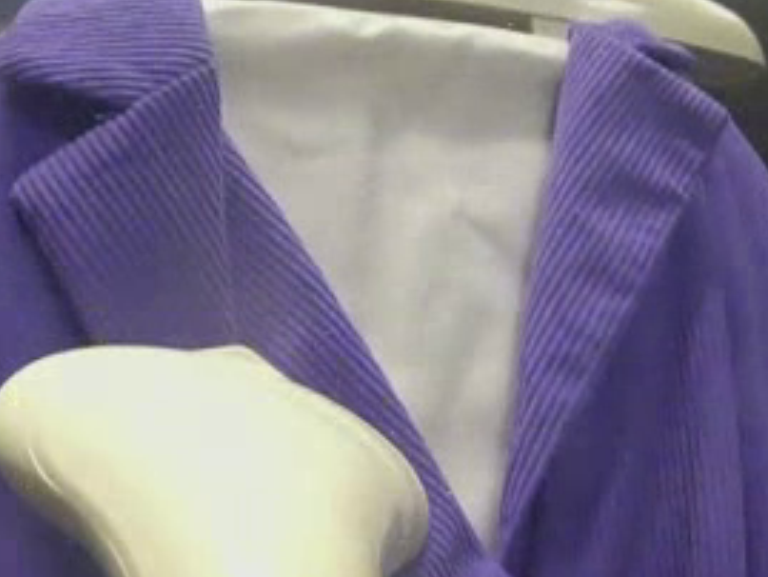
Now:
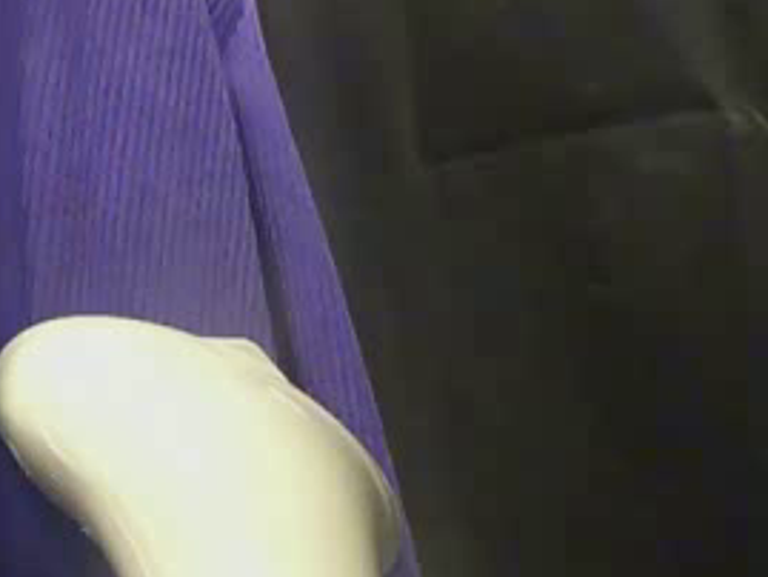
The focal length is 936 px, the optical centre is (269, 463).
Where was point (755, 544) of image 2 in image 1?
out of view
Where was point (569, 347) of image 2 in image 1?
out of view
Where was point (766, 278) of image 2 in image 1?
out of view
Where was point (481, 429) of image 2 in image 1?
out of view
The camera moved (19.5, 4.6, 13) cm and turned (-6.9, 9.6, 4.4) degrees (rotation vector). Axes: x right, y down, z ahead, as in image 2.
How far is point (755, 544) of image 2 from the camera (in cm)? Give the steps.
In image 1: out of view, so can't triangulate
Depth ≈ 53.7 cm
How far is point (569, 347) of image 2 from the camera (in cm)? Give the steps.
In image 1: out of view, so can't triangulate
Depth ≈ 65.9 cm
